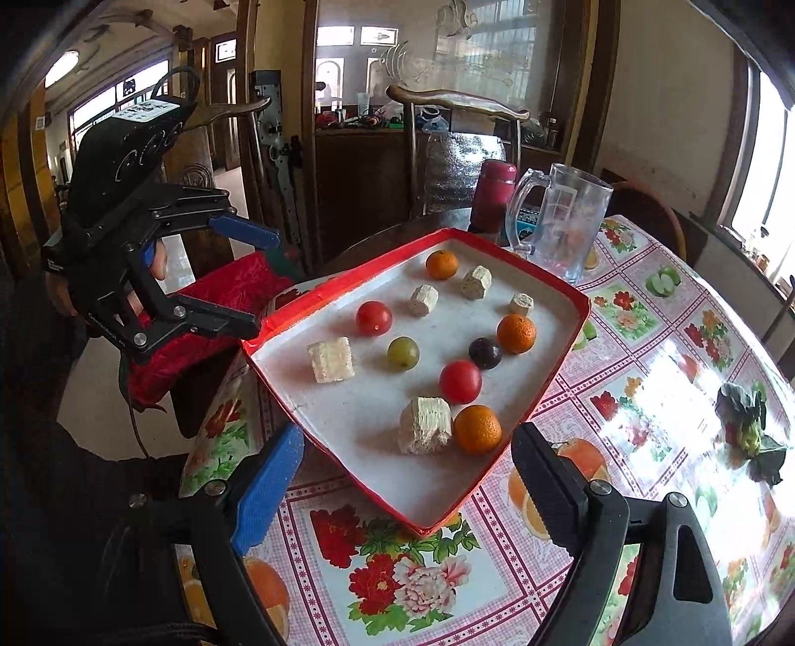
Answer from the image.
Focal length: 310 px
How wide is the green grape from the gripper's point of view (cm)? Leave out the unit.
2.5
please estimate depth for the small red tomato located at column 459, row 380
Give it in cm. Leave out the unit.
21.6
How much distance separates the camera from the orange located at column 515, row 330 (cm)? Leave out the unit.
25.6
